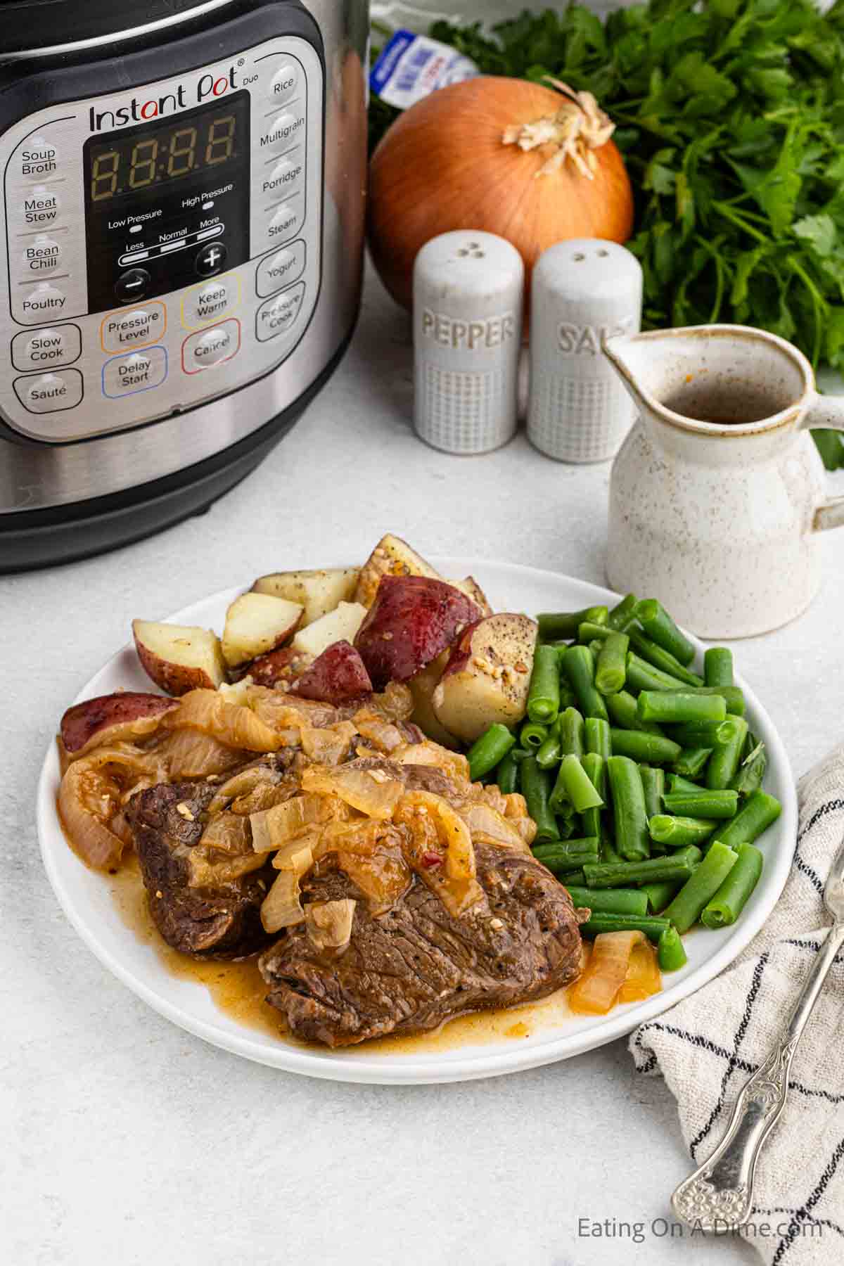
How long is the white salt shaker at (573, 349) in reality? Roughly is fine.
10 cm.
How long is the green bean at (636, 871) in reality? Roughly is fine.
4 cm.
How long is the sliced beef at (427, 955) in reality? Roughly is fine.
10 cm.
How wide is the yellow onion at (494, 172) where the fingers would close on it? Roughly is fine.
11 cm.
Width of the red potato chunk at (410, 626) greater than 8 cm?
Nope.
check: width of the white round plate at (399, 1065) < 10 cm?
Nope.
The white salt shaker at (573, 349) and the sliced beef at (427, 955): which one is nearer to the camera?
The sliced beef.
